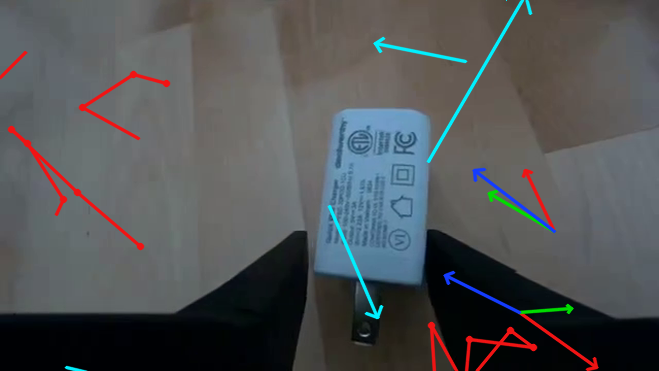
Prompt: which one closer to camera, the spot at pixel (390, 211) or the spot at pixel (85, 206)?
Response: The spot at pixel (390, 211) is closer.

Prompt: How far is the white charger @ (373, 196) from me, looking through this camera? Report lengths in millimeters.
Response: That's 80 mm.

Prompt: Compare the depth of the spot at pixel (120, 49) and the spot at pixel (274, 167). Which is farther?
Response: The spot at pixel (120, 49) lies farther out.

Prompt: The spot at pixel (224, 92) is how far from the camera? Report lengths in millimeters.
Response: The spot at pixel (224, 92) sits about 146 mm away.

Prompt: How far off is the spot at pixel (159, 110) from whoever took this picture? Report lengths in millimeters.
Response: About 150 mm from the camera.

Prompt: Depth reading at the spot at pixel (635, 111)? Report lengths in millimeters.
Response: Looks like 107 mm.

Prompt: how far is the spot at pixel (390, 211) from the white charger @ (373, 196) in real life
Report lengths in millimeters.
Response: Approximately 6 mm.

